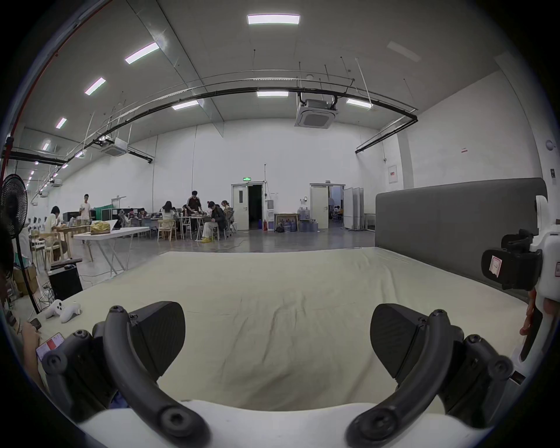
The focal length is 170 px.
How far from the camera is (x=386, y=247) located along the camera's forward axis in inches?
49.09

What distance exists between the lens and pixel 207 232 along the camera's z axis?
14.797 feet

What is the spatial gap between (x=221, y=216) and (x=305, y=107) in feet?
12.574

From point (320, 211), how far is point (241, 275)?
275.26 inches

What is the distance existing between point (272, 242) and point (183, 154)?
623.0 centimetres

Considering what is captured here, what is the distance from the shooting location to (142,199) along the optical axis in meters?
6.621

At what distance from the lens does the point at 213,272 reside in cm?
88.0

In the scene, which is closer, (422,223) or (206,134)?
(422,223)

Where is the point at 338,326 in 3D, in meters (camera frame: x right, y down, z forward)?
(0.173, 0.302, 0.414)

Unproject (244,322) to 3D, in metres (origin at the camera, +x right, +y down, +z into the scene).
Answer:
(-0.110, 0.304, 0.455)

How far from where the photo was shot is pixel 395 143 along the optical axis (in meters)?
6.232

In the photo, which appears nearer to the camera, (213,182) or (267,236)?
(267,236)

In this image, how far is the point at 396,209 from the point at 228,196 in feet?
22.654

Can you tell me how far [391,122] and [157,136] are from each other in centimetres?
1207.1

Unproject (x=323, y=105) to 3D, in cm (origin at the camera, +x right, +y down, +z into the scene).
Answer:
(107.6, -295.1, 333.3)

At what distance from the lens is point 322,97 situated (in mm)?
4903

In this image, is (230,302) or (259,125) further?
(259,125)

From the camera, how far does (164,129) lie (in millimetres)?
6060

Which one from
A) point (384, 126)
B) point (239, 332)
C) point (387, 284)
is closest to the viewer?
point (239, 332)

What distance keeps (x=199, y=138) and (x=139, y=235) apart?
5.124m

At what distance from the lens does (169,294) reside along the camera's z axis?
57.6cm

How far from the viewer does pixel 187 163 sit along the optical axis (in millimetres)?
6747

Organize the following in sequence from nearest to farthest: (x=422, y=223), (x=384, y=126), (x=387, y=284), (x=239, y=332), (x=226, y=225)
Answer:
1. (x=239, y=332)
2. (x=387, y=284)
3. (x=422, y=223)
4. (x=226, y=225)
5. (x=384, y=126)
